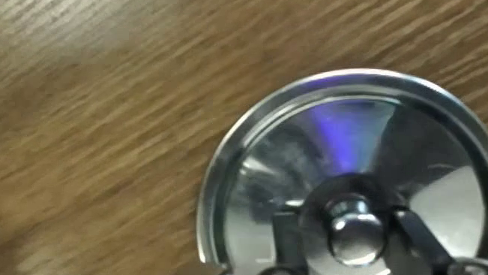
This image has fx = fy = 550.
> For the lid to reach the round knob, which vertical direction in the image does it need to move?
Down
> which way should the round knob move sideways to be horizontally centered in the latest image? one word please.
Left
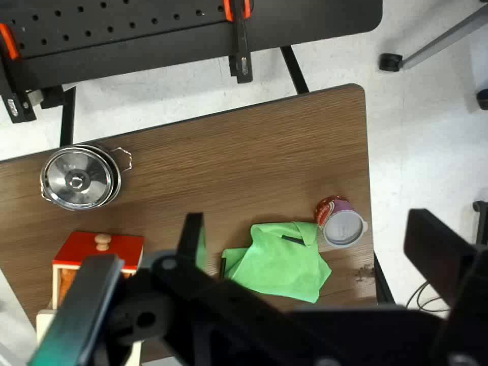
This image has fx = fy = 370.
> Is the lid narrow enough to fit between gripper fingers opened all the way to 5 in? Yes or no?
Yes
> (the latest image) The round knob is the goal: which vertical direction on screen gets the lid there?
Down
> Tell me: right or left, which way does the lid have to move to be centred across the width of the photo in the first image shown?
Left
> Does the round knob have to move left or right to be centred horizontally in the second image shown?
Right
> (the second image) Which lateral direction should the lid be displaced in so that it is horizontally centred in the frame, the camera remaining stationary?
Right
